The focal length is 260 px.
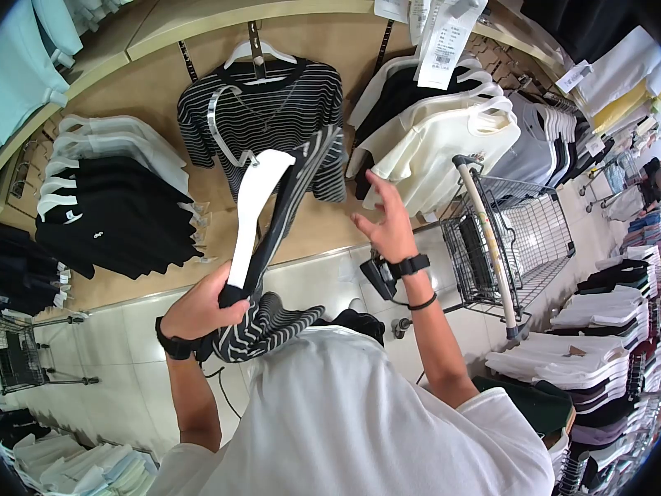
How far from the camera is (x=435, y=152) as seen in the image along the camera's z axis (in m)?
0.659

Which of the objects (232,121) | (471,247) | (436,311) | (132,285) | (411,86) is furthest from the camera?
(132,285)

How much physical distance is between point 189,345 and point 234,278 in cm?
10.8

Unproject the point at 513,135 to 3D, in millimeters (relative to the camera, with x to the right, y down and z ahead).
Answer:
(605, -363, 614)

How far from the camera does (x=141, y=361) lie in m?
1.121

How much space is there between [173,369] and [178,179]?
653 millimetres

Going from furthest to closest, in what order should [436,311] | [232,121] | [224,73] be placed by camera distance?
[232,121], [224,73], [436,311]

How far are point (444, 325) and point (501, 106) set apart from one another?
573 mm

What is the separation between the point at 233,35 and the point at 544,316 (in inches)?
98.75

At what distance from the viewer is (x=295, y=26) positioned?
1.580 feet

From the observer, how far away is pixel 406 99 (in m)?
0.589

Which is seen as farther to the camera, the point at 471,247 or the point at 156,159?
the point at 471,247

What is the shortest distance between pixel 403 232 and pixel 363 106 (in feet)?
1.987

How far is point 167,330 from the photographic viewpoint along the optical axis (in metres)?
0.253

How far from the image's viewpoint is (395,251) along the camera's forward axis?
364mm

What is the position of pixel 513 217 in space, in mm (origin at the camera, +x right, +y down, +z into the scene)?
(982, -158, 1101)

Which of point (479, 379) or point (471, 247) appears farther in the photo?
point (479, 379)

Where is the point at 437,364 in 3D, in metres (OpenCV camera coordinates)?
(0.173, 0.187, 0.352)

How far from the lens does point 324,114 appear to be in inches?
28.40

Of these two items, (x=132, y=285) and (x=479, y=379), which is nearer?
(x=479, y=379)

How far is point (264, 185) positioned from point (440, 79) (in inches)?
12.02

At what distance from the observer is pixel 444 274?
149.6 centimetres

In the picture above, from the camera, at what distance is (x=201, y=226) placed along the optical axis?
1074mm
